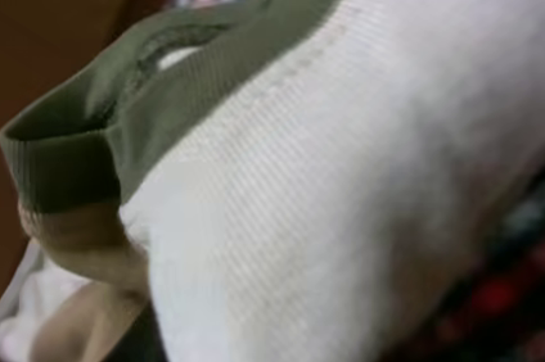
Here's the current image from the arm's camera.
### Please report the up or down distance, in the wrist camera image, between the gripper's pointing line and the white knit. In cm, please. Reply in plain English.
4.0 centimetres up.

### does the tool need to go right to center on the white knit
Yes

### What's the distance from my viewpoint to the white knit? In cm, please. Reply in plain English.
Roughly 5.4 centimetres from the viewpoint.

